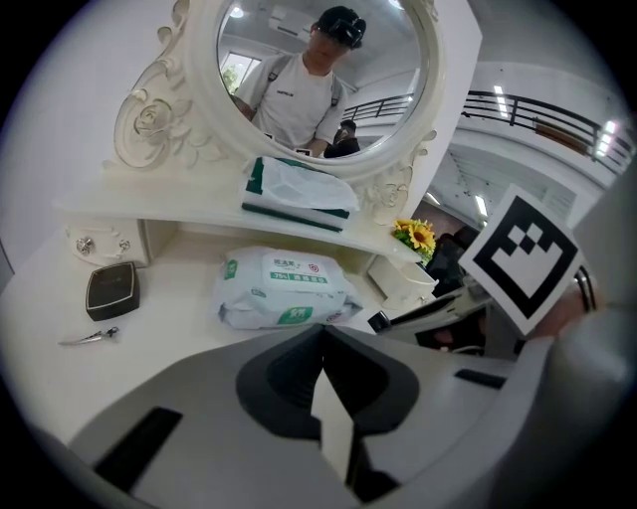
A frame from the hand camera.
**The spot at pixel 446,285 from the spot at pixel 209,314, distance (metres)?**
around 1.499 m

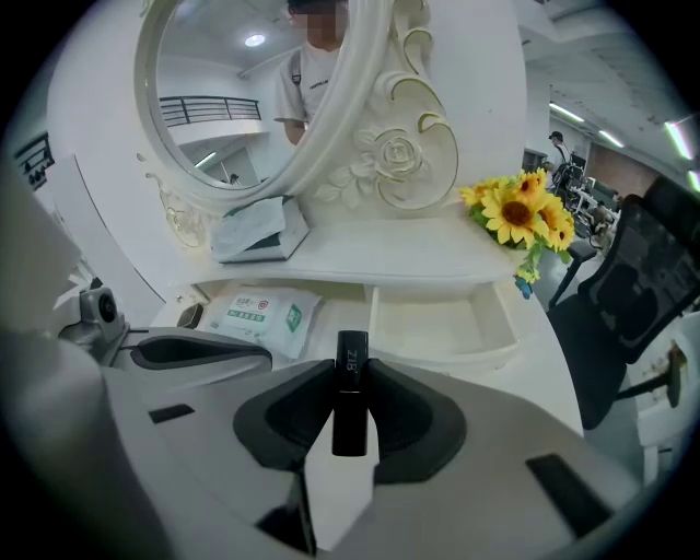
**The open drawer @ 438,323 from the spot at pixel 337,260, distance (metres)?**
around 0.149 m

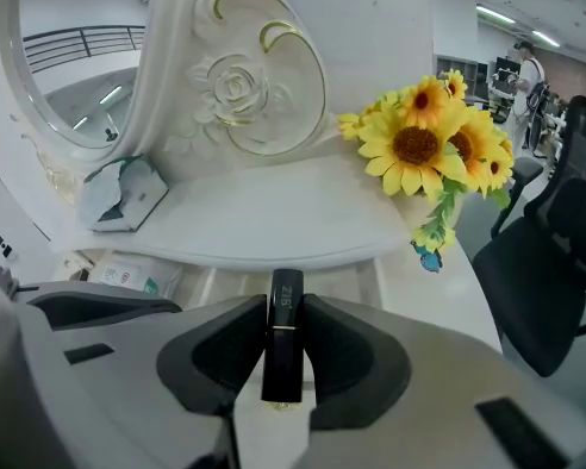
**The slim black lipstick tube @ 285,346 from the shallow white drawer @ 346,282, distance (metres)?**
around 0.099 m

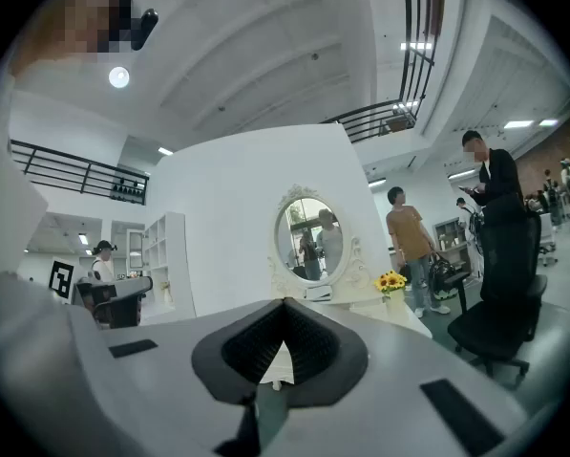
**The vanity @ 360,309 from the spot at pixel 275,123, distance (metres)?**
around 5.192 m

